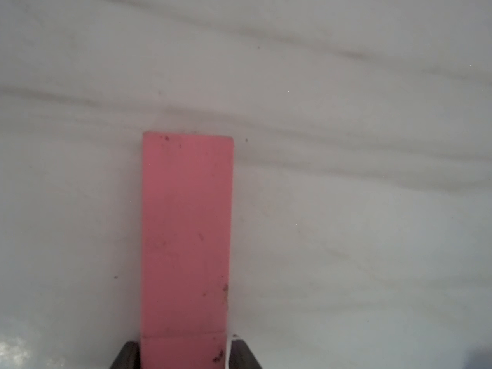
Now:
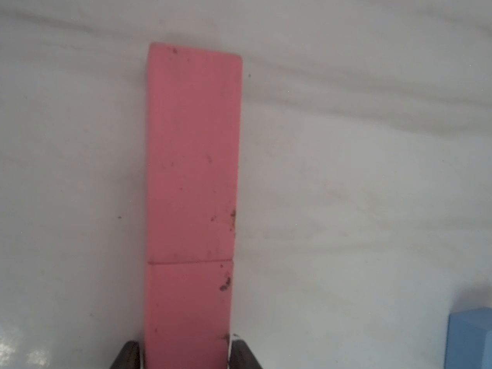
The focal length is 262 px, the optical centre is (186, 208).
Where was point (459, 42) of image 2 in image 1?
[468, 99]
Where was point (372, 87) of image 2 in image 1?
[374, 147]
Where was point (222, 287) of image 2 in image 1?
[215, 359]
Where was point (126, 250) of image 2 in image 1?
[122, 308]
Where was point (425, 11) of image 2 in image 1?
[430, 70]
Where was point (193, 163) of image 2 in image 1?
[185, 237]
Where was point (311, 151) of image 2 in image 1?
[309, 212]
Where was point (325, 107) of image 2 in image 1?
[324, 168]
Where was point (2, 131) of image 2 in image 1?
[8, 198]
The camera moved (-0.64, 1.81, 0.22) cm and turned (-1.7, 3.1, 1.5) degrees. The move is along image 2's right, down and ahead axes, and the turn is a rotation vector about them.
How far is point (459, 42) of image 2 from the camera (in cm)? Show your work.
In image 1: (468, 99)
Lens distortion: small, but non-square pixels can throw off triangulation
Depth: about 11.4 cm
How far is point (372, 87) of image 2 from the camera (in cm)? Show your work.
In image 1: (374, 147)
Lens distortion: small, but non-square pixels can throw off triangulation
Depth: about 10.6 cm
